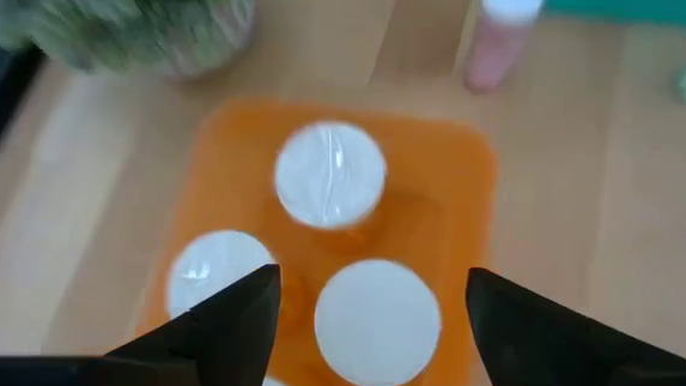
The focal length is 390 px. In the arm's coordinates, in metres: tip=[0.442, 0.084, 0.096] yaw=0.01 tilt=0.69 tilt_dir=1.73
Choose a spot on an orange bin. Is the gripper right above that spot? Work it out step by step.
Orange bin: at (456, 180)
Where the gripper would land: (379, 301)
Error right in the image: about 0.039 m
Error up in the image: about 0.062 m
Image right, in the arm's axes = (cos(yaw), sin(yaw)) = (cos(0.01), sin(0.01)) = (1.000, 0.010)
Image up, in the arm's axes = (-sin(yaw), cos(yaw)) = (-0.010, 1.000)
Move = error right * image right + error up * image up = 0.039 * (1.000, 0.010) + 0.062 * (-0.010, 1.000) = (0.038, 0.062) m
New position = tip + move = (0.442, 0.084) + (0.038, 0.062) = (0.480, 0.146) m
Length of the move = sqrt(0.038^2 + 0.062^2) = 0.073 m
Lined up (within 0.02 m)? 0.073 >= 0.02, so no
